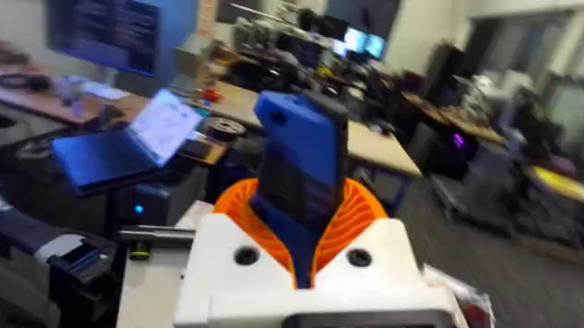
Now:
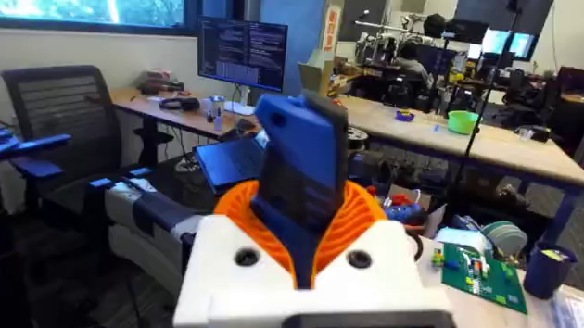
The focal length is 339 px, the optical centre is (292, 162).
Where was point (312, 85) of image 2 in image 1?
[188, 72]
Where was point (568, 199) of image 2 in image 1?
[401, 187]
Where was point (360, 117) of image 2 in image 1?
[238, 108]
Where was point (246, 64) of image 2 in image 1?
[110, 43]
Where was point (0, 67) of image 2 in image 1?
out of view
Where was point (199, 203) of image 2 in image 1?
[53, 197]
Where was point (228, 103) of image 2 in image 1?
[89, 85]
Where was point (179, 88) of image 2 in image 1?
[21, 61]
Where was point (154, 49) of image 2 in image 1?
out of view
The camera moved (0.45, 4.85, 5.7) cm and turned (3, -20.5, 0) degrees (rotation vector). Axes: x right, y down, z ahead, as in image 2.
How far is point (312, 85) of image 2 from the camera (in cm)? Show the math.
In image 1: (188, 72)
Lens distortion: small
Without the rotation = (188, 72) rotated by (-3, 20.5, 0) degrees = (313, 94)
Disparity in y = 94 − 85 = 9 px, too small to triangulate
Depth ≈ 243.9 cm
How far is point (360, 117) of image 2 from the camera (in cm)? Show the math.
In image 1: (238, 108)
Lens distortion: small
Without the rotation = (238, 108) rotated by (-3, 20.5, 0) degrees = (361, 126)
Disparity in y = 126 − 117 = 9 px, too small to triangulate
Depth ≈ 236.4 cm
